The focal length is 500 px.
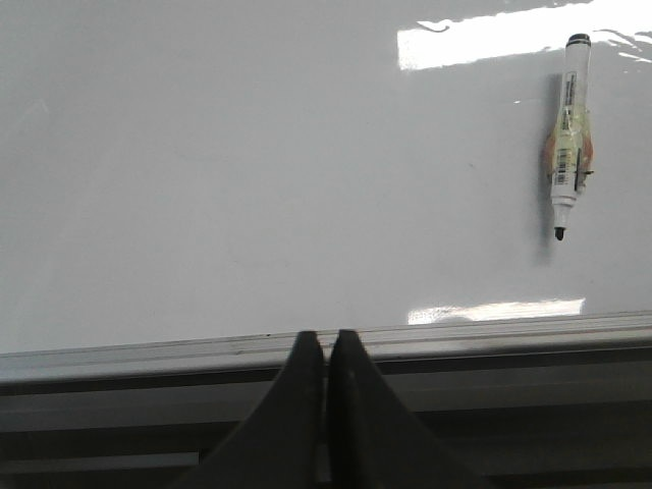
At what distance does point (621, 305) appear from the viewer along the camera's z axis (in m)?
0.311

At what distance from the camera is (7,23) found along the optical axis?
40.1 cm

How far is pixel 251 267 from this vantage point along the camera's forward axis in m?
0.335

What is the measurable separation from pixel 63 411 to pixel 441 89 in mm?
348

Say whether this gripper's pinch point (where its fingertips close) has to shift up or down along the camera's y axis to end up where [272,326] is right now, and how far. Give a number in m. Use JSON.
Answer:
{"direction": "down", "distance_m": 0.033}

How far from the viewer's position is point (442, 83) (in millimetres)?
357

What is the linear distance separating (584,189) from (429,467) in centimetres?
30.9

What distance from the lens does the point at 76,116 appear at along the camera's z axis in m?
0.376

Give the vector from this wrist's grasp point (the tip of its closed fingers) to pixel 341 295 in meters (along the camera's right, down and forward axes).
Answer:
(0.010, 0.014, 0.209)

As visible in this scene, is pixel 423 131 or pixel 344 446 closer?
pixel 344 446

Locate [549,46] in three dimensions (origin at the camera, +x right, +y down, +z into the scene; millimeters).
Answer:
(157, -125, 357)

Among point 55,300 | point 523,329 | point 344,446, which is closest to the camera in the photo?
point 344,446

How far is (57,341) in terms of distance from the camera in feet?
1.093

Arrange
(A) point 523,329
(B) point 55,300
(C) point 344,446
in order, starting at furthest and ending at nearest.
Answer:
(B) point 55,300
(A) point 523,329
(C) point 344,446

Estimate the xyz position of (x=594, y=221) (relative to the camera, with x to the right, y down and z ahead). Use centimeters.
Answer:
(17.1, -0.2, 32.4)

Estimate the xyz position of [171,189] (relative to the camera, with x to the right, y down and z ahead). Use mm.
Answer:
(-109, -24, 354)

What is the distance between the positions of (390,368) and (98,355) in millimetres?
188

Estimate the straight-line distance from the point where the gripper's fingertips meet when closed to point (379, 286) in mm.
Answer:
211

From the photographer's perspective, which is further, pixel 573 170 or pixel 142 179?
pixel 142 179

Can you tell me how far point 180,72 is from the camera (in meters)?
0.377

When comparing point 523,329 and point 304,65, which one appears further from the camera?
point 304,65

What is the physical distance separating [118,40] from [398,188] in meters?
0.244

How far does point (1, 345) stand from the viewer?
0.335m

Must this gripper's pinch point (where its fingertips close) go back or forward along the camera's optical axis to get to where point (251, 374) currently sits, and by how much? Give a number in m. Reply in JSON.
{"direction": "forward", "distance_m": 0.206}

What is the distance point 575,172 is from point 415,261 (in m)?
0.112

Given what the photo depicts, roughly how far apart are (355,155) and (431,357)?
14.2 cm

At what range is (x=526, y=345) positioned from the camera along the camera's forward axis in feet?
1.007
